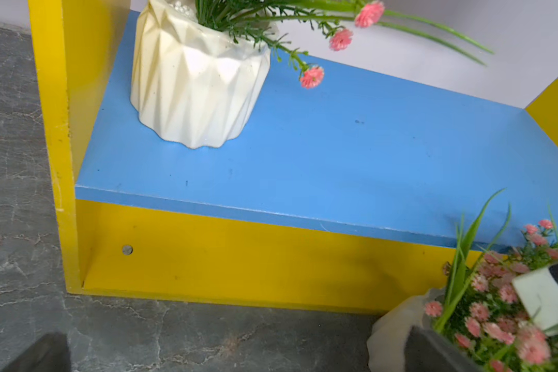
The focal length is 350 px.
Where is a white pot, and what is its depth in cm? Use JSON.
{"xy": [200, 74], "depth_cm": 20.1}
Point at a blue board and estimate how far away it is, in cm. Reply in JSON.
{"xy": [376, 154], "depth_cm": 29.6}
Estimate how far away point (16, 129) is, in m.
0.389
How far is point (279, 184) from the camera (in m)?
0.243
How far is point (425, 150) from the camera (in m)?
0.321
